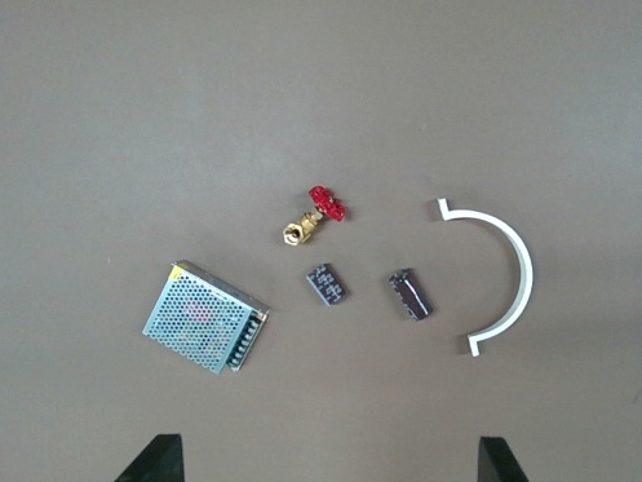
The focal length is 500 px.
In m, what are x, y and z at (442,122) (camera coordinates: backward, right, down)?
(-0.603, 0.147, -0.143)

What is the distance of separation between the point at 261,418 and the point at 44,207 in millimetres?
394

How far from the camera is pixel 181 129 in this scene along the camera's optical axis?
0.646 meters

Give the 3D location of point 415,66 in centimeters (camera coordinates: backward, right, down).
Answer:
(-60.2, 11.3, -20.7)

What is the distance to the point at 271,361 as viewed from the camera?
0.657 m

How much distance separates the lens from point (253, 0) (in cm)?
62.1

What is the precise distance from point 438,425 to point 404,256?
0.753 feet

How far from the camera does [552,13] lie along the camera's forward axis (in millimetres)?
577

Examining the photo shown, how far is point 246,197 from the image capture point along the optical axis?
0.643 meters

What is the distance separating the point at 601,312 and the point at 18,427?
0.799m

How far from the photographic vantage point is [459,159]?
604mm

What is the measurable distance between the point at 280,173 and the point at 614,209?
1.349 feet

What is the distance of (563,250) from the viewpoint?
0.596 meters

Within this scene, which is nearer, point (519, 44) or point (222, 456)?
point (519, 44)

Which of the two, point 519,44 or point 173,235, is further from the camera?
point 173,235

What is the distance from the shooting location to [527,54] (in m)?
0.584

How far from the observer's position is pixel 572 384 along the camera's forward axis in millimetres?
607

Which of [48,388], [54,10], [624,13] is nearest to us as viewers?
[624,13]

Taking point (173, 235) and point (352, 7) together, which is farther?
point (173, 235)

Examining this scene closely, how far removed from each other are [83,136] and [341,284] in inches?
14.79

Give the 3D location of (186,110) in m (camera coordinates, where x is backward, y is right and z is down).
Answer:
(-0.643, -0.164, -0.160)

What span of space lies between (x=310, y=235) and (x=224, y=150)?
0.150m

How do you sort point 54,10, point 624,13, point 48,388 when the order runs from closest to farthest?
point 624,13 < point 54,10 < point 48,388
